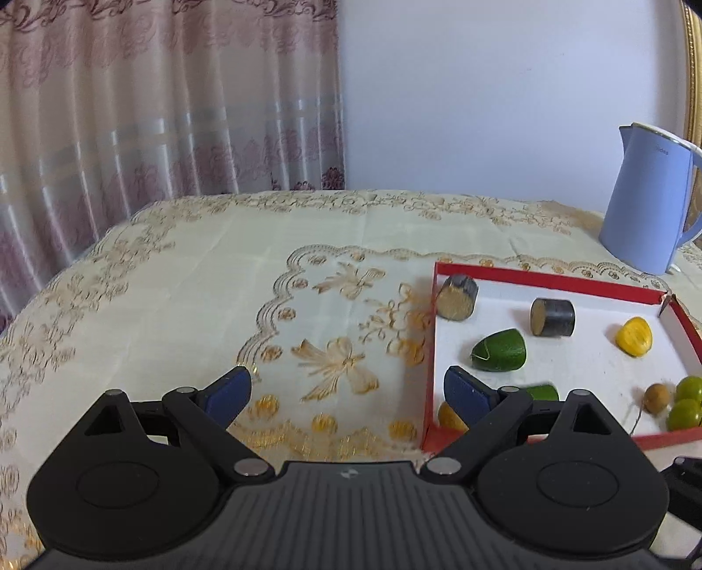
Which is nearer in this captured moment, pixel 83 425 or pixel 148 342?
pixel 83 425

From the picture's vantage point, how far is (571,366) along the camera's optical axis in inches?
9.12

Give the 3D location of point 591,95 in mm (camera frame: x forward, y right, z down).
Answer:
(697, 785, -634)

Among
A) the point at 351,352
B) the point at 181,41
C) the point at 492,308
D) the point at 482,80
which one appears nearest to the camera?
the point at 351,352

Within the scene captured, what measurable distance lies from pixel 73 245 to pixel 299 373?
2.216 feet

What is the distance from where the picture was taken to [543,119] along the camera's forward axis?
84.0 centimetres

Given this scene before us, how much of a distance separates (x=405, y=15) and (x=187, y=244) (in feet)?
3.51

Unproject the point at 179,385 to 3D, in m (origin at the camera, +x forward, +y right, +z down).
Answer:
(0.230, -0.135, 0.075)

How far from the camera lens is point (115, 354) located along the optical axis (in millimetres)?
251

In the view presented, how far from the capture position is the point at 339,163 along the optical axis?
1272 millimetres

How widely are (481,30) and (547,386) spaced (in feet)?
3.66

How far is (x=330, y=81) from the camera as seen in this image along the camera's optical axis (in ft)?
3.52

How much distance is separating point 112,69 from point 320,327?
794mm

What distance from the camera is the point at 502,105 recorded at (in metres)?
0.88

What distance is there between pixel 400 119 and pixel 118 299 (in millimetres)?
1089

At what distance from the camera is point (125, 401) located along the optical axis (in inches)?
3.10

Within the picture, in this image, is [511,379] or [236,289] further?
[236,289]

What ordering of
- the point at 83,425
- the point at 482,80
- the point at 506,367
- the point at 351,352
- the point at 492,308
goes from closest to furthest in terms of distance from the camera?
the point at 83,425 → the point at 506,367 → the point at 351,352 → the point at 492,308 → the point at 482,80

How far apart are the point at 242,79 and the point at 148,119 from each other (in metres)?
0.31

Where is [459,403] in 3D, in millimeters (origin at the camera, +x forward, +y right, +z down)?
(115, 42, 42)

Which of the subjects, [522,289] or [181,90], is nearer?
[522,289]

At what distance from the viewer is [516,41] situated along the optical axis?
2.359 ft

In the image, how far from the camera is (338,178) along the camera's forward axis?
51.49 inches
